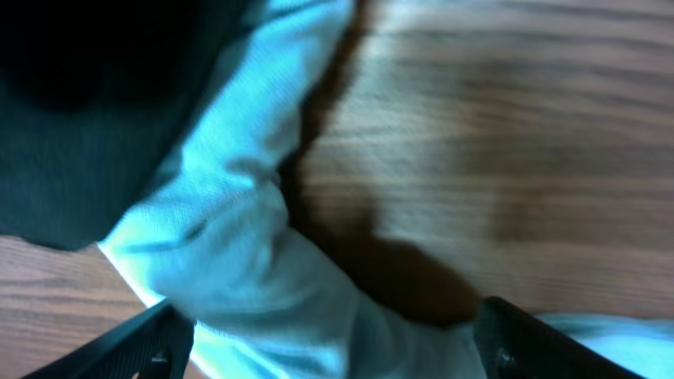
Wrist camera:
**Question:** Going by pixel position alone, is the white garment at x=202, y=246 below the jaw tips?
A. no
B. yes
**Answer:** A. no

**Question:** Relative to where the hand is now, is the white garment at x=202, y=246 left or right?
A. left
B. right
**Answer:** A. left

